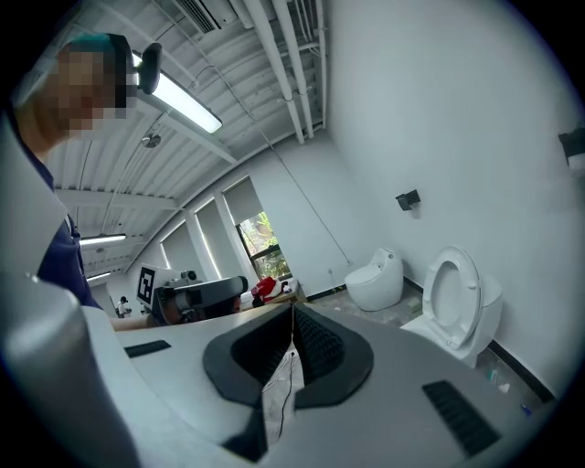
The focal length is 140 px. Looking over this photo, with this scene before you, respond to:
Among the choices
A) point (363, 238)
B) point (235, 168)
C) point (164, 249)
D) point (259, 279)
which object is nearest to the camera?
point (363, 238)

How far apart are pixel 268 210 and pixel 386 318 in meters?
2.223

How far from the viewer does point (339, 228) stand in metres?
2.117

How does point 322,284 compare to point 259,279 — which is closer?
point 322,284

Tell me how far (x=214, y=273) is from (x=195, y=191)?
1771 millimetres

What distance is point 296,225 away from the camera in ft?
7.368

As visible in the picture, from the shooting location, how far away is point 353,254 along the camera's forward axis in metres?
2.104

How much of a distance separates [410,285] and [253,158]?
313.2 centimetres

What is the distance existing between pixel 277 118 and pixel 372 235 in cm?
235.7

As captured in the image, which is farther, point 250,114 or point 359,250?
point 359,250

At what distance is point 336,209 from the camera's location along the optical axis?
6.883ft

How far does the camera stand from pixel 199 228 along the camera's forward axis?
2784mm

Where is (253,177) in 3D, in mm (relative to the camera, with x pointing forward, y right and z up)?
(2316, -710, 1050)

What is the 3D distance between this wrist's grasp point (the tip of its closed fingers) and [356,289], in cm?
152.7

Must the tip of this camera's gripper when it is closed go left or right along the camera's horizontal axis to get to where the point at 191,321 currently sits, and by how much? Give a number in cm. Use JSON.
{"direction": "left", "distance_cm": 14.1}

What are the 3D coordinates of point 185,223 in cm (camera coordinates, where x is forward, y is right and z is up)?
(275.6, -254.0, 30.3)

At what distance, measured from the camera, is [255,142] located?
2.015 metres

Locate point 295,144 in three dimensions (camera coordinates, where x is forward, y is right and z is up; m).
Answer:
(2.122, 0.041, 1.573)

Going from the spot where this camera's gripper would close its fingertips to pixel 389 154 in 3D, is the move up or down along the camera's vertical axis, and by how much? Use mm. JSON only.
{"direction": "up", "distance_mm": 747}

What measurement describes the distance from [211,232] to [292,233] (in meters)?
1.826

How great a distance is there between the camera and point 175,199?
7.893ft

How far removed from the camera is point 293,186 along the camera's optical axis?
7.213 feet

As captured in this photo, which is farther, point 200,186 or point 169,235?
point 169,235

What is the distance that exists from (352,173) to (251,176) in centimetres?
170.3

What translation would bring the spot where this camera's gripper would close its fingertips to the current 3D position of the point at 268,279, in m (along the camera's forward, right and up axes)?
(1.714, -0.334, -0.531)

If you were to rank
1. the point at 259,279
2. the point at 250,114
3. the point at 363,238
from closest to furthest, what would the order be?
1. the point at 250,114
2. the point at 363,238
3. the point at 259,279

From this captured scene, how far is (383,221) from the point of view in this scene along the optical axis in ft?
5.333
